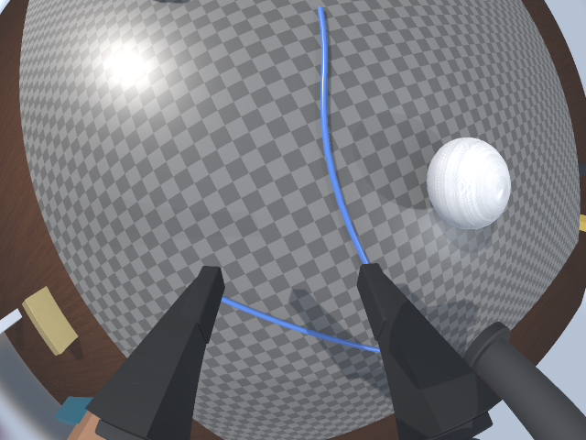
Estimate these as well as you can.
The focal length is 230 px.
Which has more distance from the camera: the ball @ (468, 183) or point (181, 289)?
Point (181, 289).
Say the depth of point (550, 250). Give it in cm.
~20.1 centimetres.
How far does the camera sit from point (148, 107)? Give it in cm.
~13.9 centimetres.
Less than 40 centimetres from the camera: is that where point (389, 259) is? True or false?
True.
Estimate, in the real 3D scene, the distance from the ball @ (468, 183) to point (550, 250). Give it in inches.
~13.1 inches.
